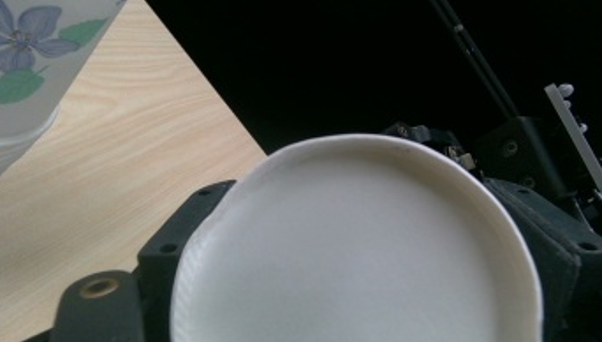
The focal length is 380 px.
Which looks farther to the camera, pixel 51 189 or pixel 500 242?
pixel 51 189

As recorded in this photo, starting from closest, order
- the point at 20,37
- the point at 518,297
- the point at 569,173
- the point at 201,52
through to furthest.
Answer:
1. the point at 518,297
2. the point at 20,37
3. the point at 569,173
4. the point at 201,52

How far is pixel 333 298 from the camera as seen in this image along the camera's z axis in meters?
0.064

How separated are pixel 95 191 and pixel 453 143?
0.236m

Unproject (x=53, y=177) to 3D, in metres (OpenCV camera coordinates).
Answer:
(-0.157, 0.004, 0.251)

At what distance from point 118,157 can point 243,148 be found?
201 mm

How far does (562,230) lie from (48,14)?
0.125 metres

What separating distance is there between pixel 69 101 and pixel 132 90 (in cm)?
7.9

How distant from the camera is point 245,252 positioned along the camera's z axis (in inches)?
2.68

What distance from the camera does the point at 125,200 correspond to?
0.288 m

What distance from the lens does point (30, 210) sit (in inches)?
8.91

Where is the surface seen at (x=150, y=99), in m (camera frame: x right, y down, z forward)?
(-0.149, -0.071, 0.390)

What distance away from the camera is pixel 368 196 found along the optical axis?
0.221 ft

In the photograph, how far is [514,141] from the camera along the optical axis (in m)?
0.173

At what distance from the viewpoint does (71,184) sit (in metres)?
0.259

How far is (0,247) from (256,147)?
0.346 metres

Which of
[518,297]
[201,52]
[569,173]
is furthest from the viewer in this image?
[201,52]

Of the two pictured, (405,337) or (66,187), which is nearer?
(405,337)

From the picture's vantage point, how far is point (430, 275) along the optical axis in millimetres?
63

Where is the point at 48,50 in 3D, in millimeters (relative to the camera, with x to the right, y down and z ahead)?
(-66, -32, 104)

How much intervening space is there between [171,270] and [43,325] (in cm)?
17.6

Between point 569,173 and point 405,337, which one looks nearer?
point 405,337

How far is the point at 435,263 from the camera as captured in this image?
0.208ft
